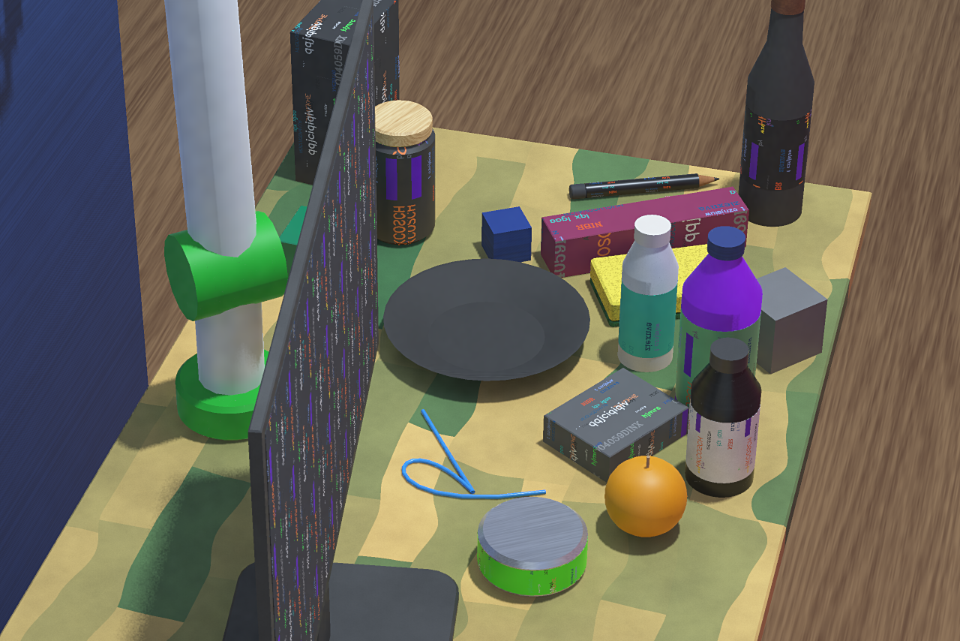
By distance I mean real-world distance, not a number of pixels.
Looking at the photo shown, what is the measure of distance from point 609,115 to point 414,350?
177.0cm

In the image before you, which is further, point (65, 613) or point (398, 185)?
point (398, 185)

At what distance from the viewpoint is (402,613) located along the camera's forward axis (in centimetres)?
198.2

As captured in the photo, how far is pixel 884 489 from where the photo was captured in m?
3.26

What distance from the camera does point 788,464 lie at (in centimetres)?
214.4

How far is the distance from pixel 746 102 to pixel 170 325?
1332 mm

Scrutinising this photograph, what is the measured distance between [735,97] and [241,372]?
198.7cm

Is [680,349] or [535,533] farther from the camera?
[680,349]

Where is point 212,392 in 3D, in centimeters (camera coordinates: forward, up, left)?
(215.7, -5.9, 21.9)

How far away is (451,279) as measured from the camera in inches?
91.42

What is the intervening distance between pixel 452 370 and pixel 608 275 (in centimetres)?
18.2

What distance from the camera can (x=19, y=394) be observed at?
2.49 meters

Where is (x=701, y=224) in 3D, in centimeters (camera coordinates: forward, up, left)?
(236.5, 8.6, -19.9)

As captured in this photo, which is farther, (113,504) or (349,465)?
(113,504)

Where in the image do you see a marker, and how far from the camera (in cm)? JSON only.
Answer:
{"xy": [639, 185], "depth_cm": 245.6}

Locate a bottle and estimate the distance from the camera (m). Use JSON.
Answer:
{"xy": [778, 121], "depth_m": 2.356}

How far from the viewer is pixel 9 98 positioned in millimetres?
2353

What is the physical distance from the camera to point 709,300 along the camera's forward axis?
2107 millimetres

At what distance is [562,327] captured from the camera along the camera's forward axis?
2.27 m
